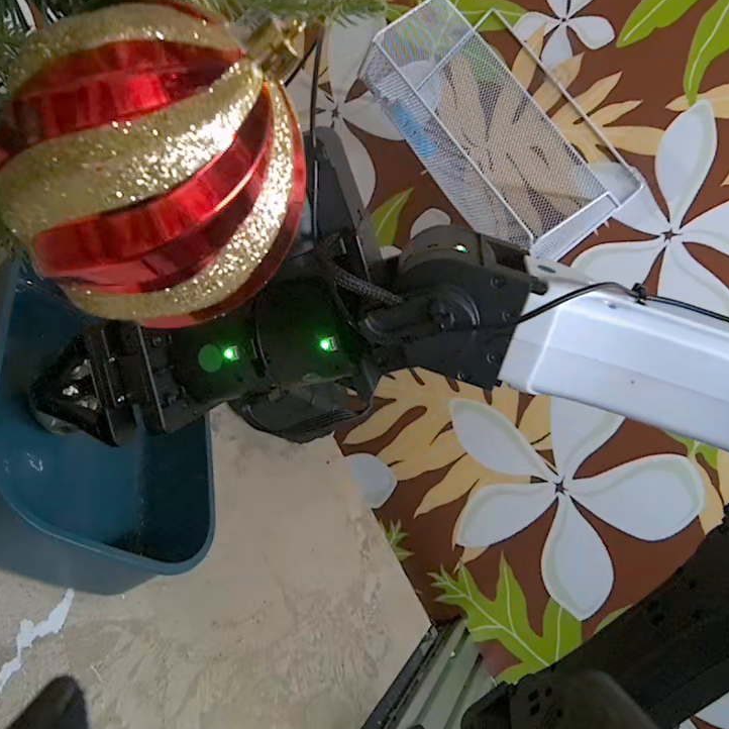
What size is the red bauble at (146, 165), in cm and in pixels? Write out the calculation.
Real size ≈ 7.0 cm
Edge pixels: (3, 204), (297, 125)
Size in the image = √((297 - 3)² + (204 - 125)²) = 304 px
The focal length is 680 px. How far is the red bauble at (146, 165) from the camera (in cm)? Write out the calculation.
Distance = focal length × real size / size in the image = 680 × 7.0 / 304 = 15.7 cm
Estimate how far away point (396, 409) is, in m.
0.845
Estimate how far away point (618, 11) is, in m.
0.721
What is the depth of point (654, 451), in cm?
71.4
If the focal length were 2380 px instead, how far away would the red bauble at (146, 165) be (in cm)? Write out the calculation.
Distance = focal length × real size / size in the image = 2380 × 7.0 / 304 = 54.8 cm
